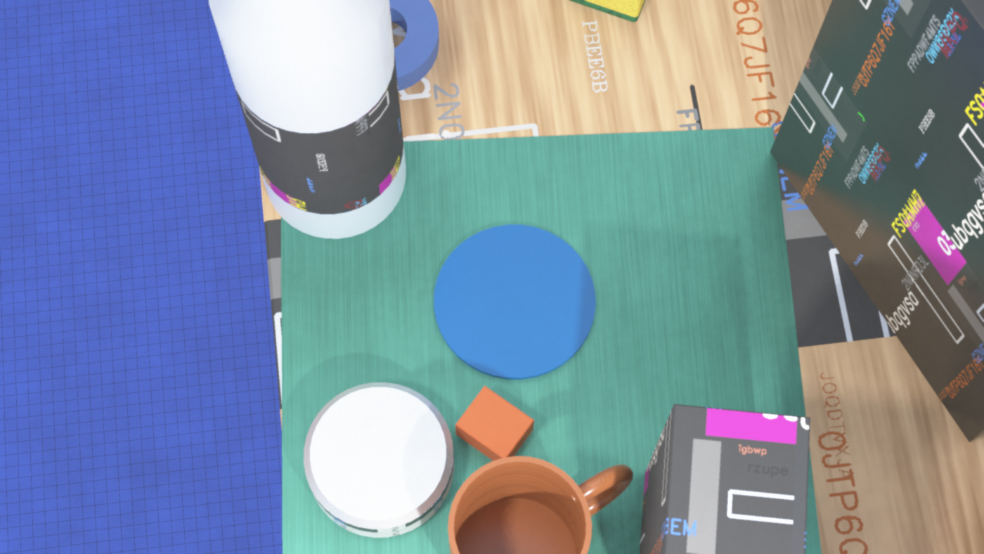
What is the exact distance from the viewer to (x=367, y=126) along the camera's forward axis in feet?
2.919

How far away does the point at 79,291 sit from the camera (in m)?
1.914

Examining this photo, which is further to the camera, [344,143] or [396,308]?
[396,308]

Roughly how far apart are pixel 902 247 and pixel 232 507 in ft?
3.525

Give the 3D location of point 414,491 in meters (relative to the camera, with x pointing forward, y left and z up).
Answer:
(0.929, 0.044, -0.120)

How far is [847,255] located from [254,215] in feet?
3.494

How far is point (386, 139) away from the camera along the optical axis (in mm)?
930

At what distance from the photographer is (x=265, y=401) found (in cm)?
187.1

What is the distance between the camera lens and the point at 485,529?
95.3 cm

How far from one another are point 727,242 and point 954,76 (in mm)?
260

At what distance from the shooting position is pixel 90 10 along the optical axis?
6.682 feet

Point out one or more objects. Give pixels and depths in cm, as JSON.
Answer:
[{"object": "mug", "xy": [529, 507], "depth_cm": 95.8}, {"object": "coaster", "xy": [514, 301], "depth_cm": 100.0}]

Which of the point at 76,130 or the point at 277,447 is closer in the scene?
the point at 277,447

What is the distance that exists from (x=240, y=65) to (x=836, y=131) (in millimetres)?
338

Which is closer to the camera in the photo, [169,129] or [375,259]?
[375,259]

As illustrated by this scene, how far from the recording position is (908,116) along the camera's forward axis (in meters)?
0.842

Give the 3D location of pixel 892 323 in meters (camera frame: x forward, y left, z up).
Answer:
(0.993, -0.240, -0.028)

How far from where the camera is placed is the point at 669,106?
1.050 m
